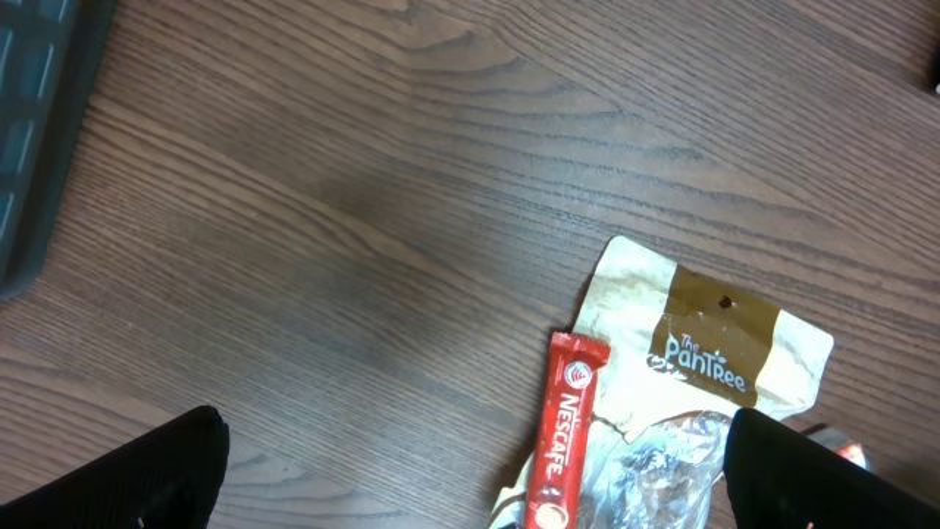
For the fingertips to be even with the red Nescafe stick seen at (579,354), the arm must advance 154 millimeters.
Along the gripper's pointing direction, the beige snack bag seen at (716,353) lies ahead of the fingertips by 156 millimeters.
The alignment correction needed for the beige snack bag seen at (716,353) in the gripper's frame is 142 millimeters right and 96 millimeters down.
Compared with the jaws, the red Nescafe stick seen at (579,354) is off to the right.
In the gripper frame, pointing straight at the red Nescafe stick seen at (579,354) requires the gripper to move down.
